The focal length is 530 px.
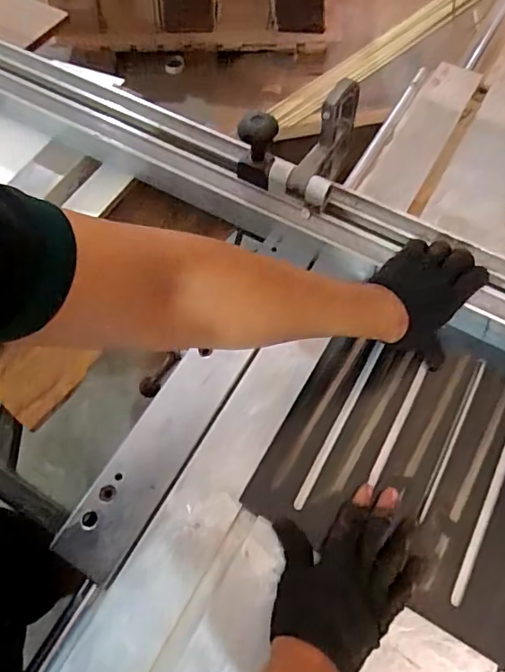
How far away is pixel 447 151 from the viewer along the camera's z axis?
805 millimetres

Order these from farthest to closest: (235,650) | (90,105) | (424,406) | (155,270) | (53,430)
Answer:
1. (53,430)
2. (90,105)
3. (424,406)
4. (235,650)
5. (155,270)

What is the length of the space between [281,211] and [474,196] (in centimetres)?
30.3

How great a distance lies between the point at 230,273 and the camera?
1.236ft

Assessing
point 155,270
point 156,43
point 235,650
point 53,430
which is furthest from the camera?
point 156,43

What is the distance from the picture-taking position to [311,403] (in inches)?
24.69

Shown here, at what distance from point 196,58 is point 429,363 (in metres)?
2.032

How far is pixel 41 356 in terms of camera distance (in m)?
0.689

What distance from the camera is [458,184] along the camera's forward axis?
2.527ft

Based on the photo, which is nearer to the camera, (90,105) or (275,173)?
(275,173)

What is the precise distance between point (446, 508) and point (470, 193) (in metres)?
0.448

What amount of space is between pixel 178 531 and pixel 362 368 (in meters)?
0.272

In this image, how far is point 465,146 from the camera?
80.1 centimetres

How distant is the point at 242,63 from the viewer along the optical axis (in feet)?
7.267

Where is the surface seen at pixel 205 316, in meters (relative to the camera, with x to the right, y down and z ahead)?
(-0.034, -0.015, 0.386)

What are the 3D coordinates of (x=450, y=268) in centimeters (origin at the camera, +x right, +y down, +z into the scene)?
(22.9, -8.0, 60.5)

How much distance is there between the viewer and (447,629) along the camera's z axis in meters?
0.538

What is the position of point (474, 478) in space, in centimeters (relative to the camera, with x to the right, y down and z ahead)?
(24.5, 15.5, 59.7)

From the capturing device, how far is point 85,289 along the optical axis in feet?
1.053

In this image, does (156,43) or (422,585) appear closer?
(422,585)

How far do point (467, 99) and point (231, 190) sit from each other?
45.6 centimetres

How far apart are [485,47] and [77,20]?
1732mm

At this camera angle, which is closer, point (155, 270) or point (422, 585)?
point (155, 270)
